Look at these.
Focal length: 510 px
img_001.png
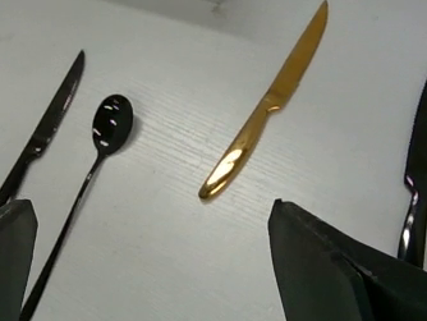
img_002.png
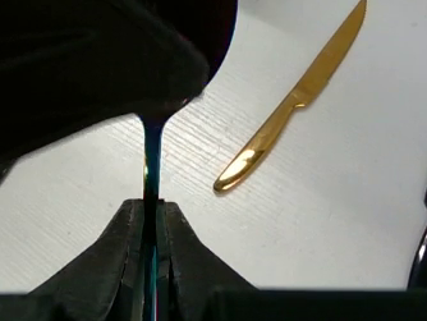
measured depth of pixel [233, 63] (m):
0.43
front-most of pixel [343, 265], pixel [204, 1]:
pixel [204, 1]
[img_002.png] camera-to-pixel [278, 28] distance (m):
0.44
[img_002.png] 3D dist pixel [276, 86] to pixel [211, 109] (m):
0.06
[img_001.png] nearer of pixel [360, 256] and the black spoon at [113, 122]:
pixel [360, 256]
